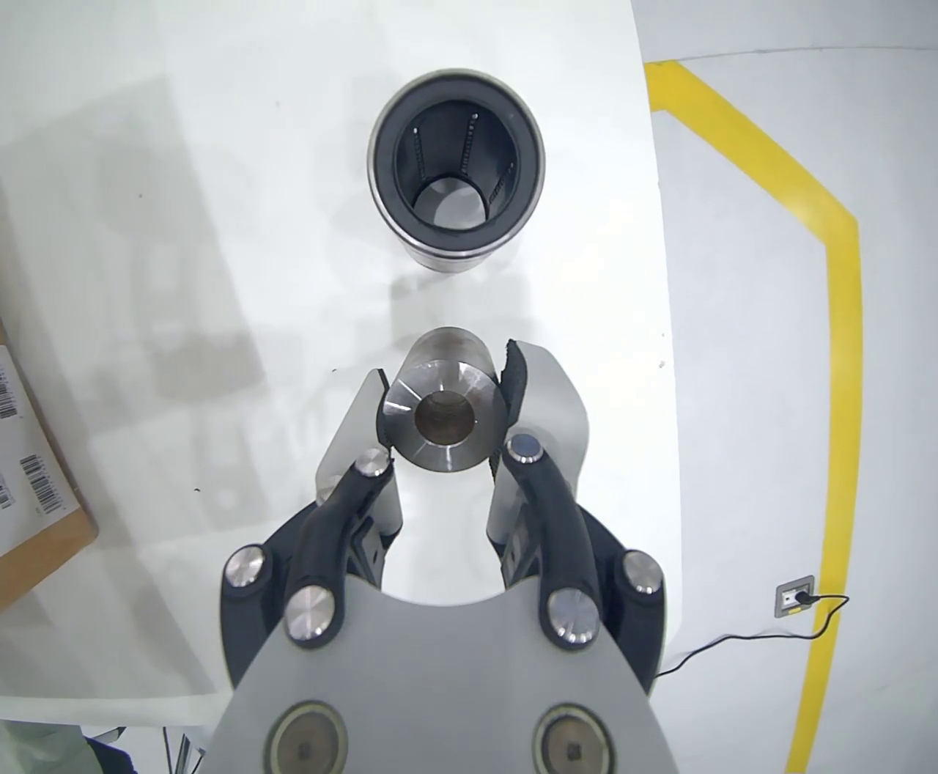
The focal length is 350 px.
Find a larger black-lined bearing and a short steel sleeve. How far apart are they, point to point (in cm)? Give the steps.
Larger black-lined bearing: pixel (456, 197), depth ≈ 16.3 cm
Short steel sleeve: pixel (442, 421), depth ≈ 10.5 cm
Gap across the image ≈ 9.7 cm
Depth gap = 16.3 − 10.5 = 5.8 cm
Straight-line distance = √(gap across the image² + depth gap²) = √(9.7² + 5.8²) = 11.3 cm
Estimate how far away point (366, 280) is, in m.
0.171
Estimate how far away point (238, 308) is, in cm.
17.2
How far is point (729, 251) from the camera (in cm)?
73.4
